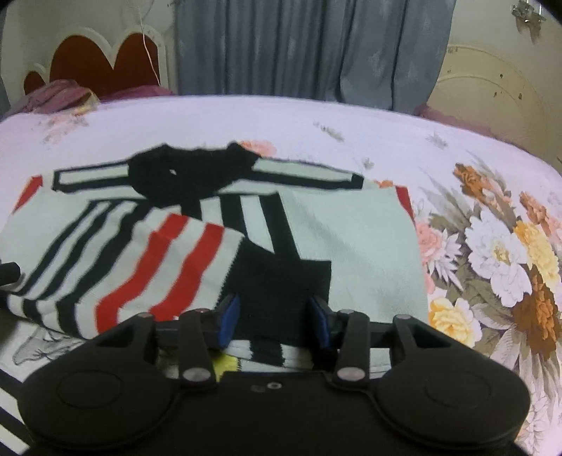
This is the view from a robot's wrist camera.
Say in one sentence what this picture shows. A black gripper is positioned over a partly folded striped garment on a flowery bed cover.
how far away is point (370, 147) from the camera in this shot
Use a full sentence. In camera coordinates, point (370, 147) has a depth of 13.9 inches.
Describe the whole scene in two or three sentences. A garment with black, white and red stripes lies partly folded on a bed with a pale floral cover. Two black gripper fingers with blue tips reach in from the bottom of the view. Behind the bed are a grey curtain and cream and brown curved panels.
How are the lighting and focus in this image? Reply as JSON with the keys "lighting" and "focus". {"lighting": "soft and fairly even", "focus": "mostly clear"}
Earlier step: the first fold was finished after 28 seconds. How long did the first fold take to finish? 28 seconds
